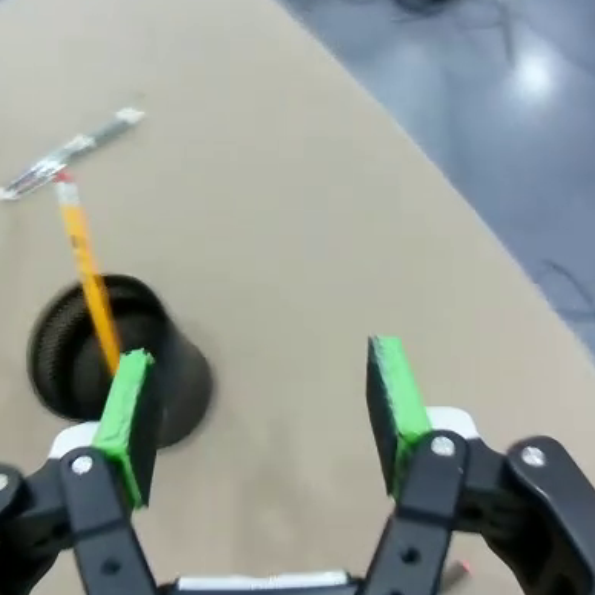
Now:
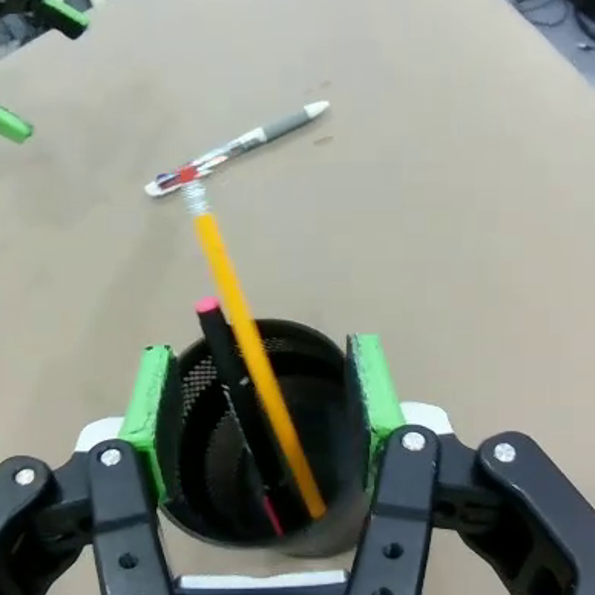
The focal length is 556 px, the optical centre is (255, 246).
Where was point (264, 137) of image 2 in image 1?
[94, 144]
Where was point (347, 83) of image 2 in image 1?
[156, 92]
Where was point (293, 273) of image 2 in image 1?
[124, 248]
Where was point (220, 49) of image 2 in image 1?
[51, 70]
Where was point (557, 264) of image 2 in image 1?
[324, 218]
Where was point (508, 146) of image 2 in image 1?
[284, 131]
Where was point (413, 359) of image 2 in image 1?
[219, 300]
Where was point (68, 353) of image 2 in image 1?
out of view
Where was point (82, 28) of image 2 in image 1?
out of view
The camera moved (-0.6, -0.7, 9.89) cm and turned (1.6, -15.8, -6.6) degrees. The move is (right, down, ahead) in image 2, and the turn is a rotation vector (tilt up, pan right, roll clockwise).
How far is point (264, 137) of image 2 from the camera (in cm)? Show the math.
Same point in image 1: (94, 144)
Lens distortion: too large to triangulate
Depth ≈ 37.9 cm
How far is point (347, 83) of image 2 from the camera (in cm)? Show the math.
Same point in image 1: (156, 92)
Lens distortion: small
Without the rotation = (156, 92) rotated by (-1.6, 15.8, 6.6) degrees = (328, 108)
Parallax in y = 108 - 83 = 25 px
Pixels from centre = 108 - 246 = -138 px
Depth = (focal length * move down - pixels from centre * move ahead) / parallax = (556 * (-0.7) - (-138) * 9.89) / 25 = (-389.2 - (-1364.82)) / 25 = 975.62 / 25 = 39.0 cm
